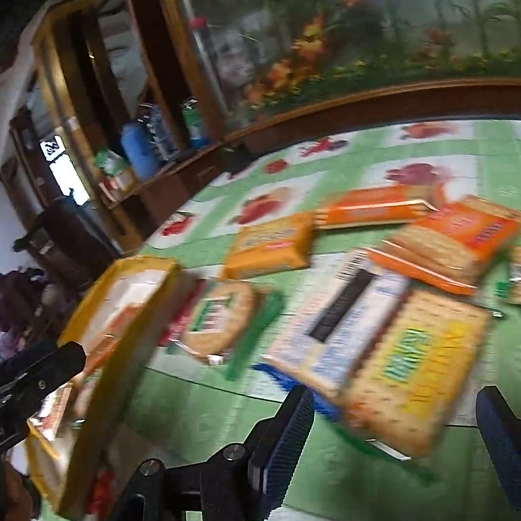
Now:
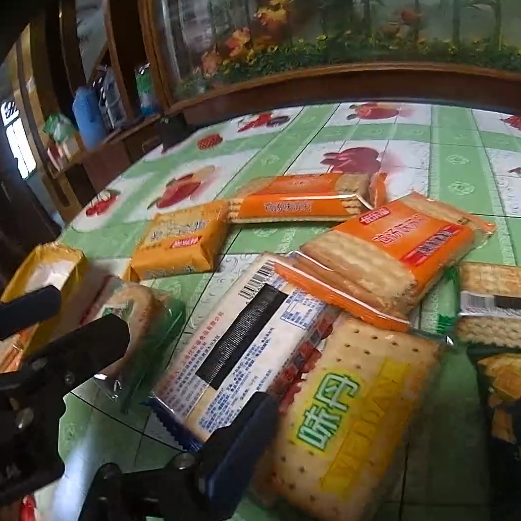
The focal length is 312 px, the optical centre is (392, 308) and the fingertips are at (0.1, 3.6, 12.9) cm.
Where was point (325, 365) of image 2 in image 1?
[403, 323]
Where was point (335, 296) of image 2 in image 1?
[418, 272]
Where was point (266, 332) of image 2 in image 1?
[364, 302]
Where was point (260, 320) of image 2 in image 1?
[358, 294]
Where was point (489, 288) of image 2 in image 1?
out of view
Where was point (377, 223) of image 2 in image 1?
[443, 219]
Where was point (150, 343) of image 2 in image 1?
[254, 324]
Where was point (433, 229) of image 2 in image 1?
[487, 222]
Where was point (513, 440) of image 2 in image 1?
out of view
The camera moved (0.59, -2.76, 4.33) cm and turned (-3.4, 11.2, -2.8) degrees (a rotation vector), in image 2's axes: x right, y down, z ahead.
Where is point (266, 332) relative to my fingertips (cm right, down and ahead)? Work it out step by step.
Same point in image 1: (364, 302)
Lens distortion: small
Corrected for the turn = (364, 302) rotated by (3.4, -11.2, 2.8) degrees = (301, 280)
Disparity in y = 280 - 332 = -52 px
Pixels from centre = 280 - 308 = -28 px
Depth = (focal length * move down - pixels from centre * move ahead) / disparity = (312 * (-2.76) - (-28) * 4.33) / (-52) = (-861.12 - (-121.24)) / (-52) = -739.88 / (-52) = 14.2 cm
Right of the camera ~ -6.1 cm
Down from the camera ~ 1.2 cm
From the fingertips = (right, down, depth) - fingertips = (-6.1, 1.2, 14.2) - (0.1, 3.6, 12.9) = (-6.2, -2.4, 1.3) cm
Between the fingers? no
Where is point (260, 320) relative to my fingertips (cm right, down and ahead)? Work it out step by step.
Same point in image 1: (358, 294)
Lens distortion: small
Corrected for the turn = (358, 294) rotated by (3.4, -11.2, 2.8) degrees = (295, 271)
Disparity in y = 271 - 320 = -49 px
Pixels from centre = 271 - 308 = -37 px
Depth = (focal length * move down - pixels from centre * move ahead) / disparity = (312 * (-2.76) - (-37) * 4.33) / (-49) = (-861.12 - (-160.21)) / (-49) = -700.91 / (-49) = 14.3 cm
Right of the camera ~ -6.5 cm
Down from the camera ~ 0.6 cm
From the fingertips = (right, down, depth) - fingertips = (-6.5, 0.6, 14.3) - (0.1, 3.6, 12.9) = (-6.6, -3.0, 1.4) cm
Between the fingers? no
